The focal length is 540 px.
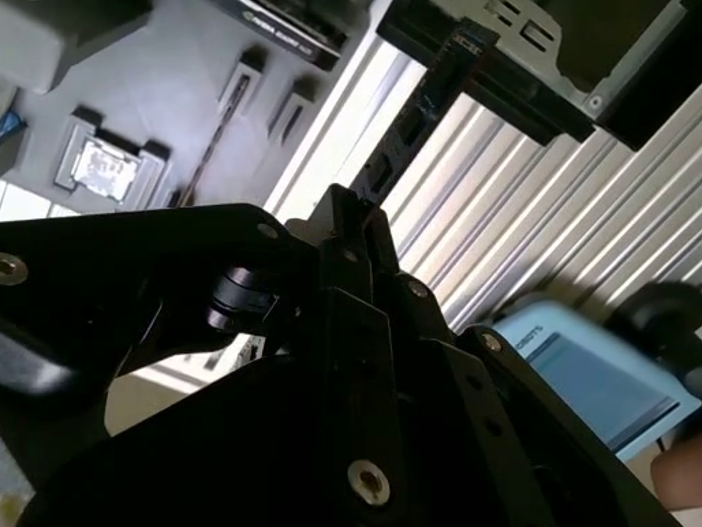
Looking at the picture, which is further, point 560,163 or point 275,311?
point 560,163

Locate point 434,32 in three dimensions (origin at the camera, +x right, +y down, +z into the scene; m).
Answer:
(0.030, -0.083, 0.191)

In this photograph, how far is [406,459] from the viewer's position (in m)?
0.07

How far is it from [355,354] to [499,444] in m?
0.02

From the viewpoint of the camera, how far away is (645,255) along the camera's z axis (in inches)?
17.11

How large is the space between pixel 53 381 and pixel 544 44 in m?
0.17

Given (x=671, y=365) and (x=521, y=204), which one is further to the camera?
(x=671, y=365)

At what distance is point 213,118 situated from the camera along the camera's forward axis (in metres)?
0.34

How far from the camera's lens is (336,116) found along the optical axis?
0.35 m

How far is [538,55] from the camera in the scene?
17.5 cm

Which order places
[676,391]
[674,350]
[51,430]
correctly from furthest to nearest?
[676,391]
[674,350]
[51,430]

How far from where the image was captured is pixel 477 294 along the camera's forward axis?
443 mm

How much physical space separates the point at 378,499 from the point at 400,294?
0.06 meters

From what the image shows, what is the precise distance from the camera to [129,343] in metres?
0.07

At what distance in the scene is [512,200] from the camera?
399 mm

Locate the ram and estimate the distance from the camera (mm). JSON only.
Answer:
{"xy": [424, 111], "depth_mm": 133}

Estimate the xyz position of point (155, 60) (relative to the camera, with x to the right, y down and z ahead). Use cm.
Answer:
(-12.1, -12.5, 32.2)
